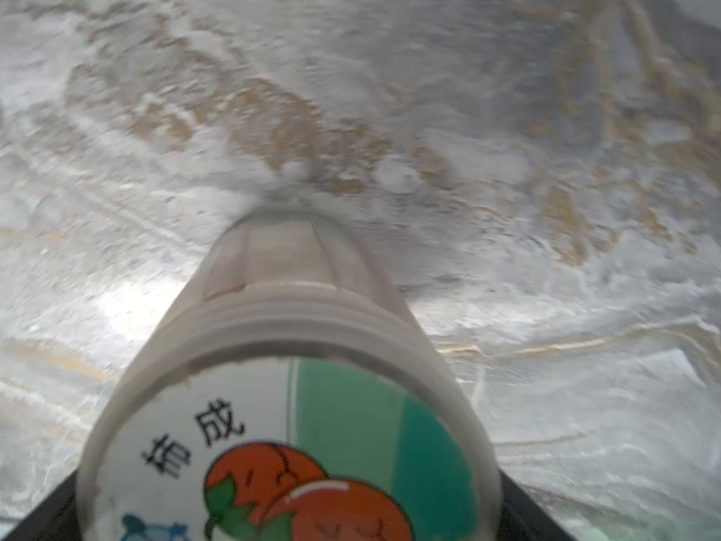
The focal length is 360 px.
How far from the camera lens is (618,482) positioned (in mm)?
202

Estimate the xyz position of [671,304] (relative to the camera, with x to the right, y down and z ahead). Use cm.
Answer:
(12.4, 1.2, 17.8)

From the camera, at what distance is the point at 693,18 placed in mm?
146

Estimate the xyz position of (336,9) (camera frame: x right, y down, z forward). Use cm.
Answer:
(-0.9, -8.7, 12.7)

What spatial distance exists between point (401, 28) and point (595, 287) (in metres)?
0.124

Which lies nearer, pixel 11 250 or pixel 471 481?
pixel 471 481

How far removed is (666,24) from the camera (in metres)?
0.146

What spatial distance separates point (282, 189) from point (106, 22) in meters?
0.086

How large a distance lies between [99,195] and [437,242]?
0.460 feet

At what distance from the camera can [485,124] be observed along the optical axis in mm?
146

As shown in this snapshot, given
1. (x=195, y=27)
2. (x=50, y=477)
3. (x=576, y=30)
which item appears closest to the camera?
(x=195, y=27)

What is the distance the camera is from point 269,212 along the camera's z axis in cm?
14.3

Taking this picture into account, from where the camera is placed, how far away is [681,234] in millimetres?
170

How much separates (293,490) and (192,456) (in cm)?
1.8

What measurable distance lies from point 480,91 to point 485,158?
2.3 cm

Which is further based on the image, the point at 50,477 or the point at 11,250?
the point at 50,477

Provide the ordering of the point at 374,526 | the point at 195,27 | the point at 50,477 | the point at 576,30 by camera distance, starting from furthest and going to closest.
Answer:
the point at 50,477 > the point at 576,30 > the point at 195,27 > the point at 374,526

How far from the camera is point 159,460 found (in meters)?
0.058

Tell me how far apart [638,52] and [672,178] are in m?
0.046

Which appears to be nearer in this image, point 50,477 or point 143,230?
point 143,230

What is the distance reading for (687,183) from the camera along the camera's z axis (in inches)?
6.45

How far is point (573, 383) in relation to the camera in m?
0.184

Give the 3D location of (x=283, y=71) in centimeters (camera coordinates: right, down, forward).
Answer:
(-2.9, -6.9, 13.0)
